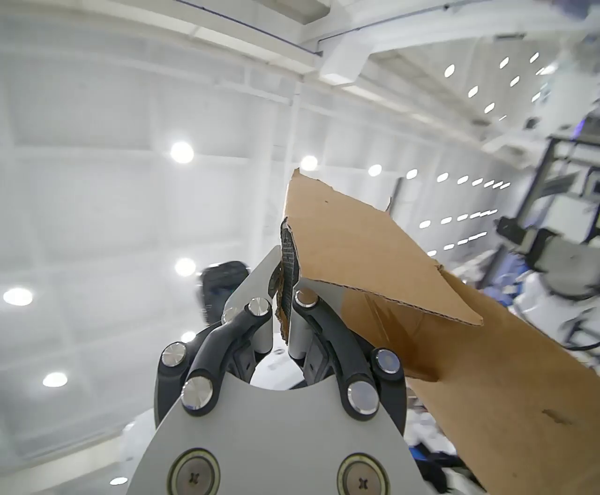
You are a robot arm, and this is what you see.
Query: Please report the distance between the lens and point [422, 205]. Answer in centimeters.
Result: 530.3 centimeters
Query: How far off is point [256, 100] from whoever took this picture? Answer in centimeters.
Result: 324.6 centimeters
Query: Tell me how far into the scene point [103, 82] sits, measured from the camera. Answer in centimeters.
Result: 250.9 centimeters
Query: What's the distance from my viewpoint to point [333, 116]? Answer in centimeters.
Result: 375.5 centimeters
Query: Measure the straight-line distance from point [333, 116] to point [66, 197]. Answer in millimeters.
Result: 4025 millimeters
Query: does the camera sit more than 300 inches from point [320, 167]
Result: No
